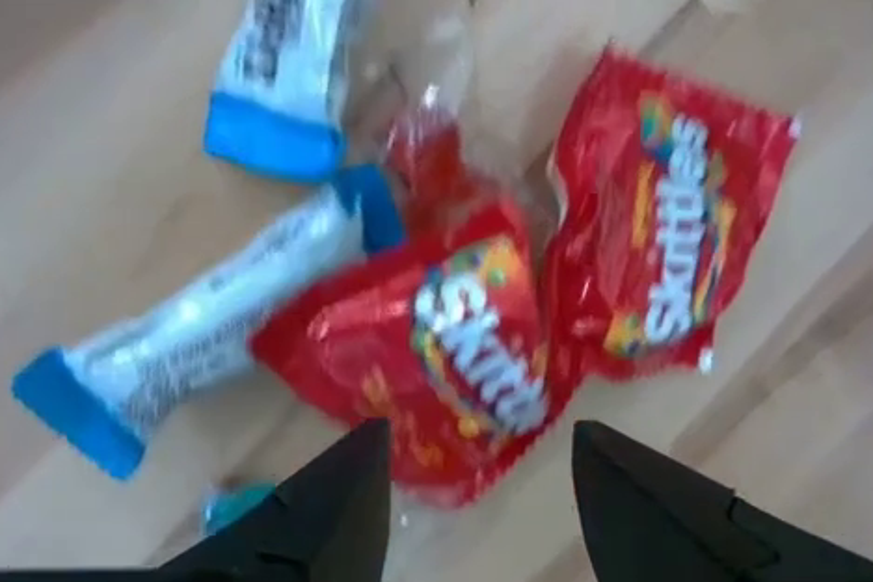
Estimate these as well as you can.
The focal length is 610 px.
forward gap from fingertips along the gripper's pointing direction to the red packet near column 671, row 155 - 57 mm.
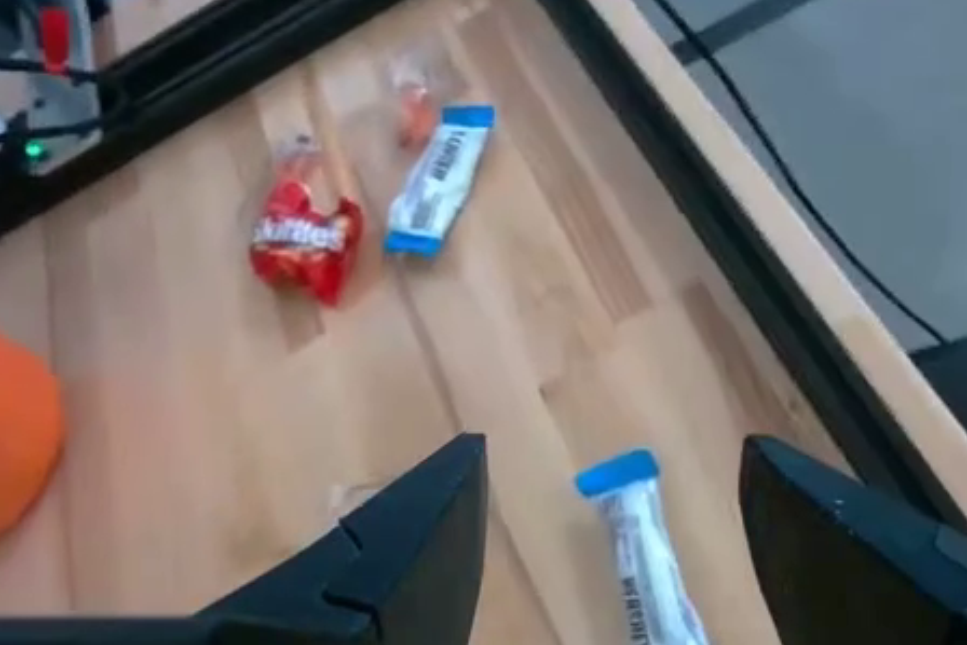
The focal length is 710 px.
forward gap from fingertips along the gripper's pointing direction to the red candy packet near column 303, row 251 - 252 mm.
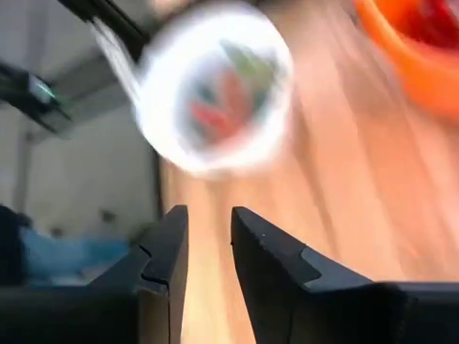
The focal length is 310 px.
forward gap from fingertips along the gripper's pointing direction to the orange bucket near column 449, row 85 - 85 mm.
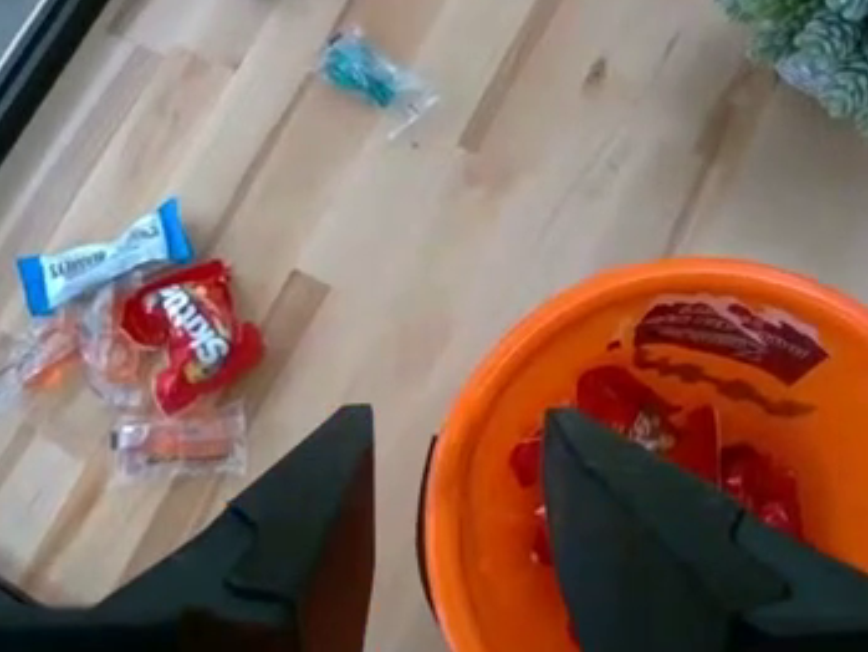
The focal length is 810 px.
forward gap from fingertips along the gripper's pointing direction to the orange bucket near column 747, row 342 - 161 mm.
